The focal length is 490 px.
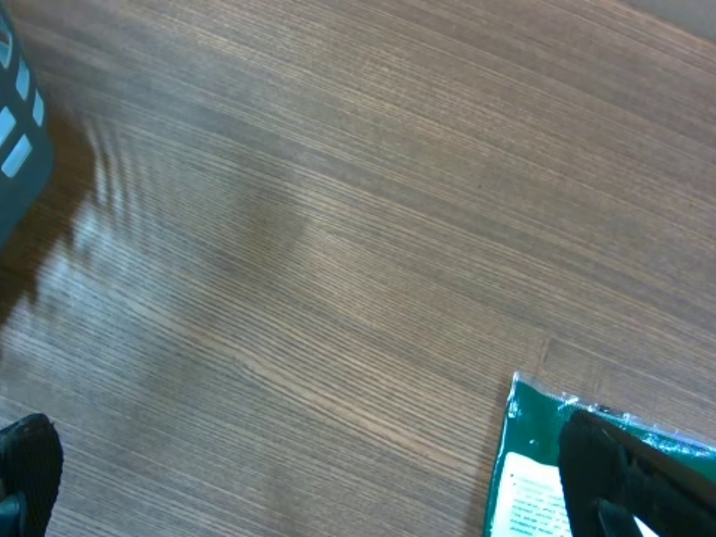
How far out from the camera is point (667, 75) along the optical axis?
38.0 cm

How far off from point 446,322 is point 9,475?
246mm

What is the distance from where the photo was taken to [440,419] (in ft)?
0.91

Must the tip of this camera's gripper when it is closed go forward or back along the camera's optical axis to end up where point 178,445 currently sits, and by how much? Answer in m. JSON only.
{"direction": "forward", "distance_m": 0.151}

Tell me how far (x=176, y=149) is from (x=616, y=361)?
29.8 cm

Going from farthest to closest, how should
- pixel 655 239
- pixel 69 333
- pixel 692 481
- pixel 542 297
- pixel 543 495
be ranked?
pixel 655 239 > pixel 542 297 > pixel 543 495 > pixel 69 333 > pixel 692 481

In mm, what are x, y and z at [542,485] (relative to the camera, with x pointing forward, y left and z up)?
(271, -99, -118)

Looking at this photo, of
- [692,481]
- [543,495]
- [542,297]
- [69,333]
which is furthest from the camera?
[542,297]

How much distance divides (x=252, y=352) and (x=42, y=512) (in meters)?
0.18

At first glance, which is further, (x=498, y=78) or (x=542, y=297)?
(x=498, y=78)

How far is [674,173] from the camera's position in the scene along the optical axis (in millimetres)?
356

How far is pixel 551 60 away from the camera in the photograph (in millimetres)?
364

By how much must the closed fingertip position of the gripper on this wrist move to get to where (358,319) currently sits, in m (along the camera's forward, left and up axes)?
(0.188, -0.010, 0.004)

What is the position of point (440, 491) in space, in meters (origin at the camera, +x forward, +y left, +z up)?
(0.265, -0.044, -0.121)

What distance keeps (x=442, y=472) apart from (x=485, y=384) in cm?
5.5

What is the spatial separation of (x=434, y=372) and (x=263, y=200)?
0.470 ft

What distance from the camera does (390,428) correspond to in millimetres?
269

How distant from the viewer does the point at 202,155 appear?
29.2cm

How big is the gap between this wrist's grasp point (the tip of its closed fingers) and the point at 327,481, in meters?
0.18

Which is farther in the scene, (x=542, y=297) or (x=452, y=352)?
(x=542, y=297)

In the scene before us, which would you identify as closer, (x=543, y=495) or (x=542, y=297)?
(x=543, y=495)

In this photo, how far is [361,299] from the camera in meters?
0.29

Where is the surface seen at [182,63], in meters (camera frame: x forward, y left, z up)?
(0.308, 0.115, 0.135)

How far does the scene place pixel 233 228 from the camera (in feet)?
0.93

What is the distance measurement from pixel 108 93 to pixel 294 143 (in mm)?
123

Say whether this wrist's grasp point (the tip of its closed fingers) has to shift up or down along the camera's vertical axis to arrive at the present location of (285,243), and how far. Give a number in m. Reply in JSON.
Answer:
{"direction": "up", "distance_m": 0.049}

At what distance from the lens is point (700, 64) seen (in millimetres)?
389
